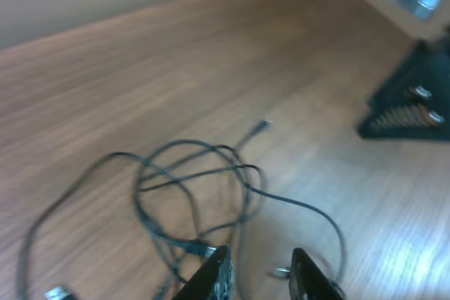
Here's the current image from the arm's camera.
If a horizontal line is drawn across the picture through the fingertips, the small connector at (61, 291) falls below it.
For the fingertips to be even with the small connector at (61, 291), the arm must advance 11.4 centimeters.
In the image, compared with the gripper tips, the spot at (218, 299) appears lower.
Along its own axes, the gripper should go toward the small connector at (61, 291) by 19.1 centimeters to the left and 15.7 centimeters down.
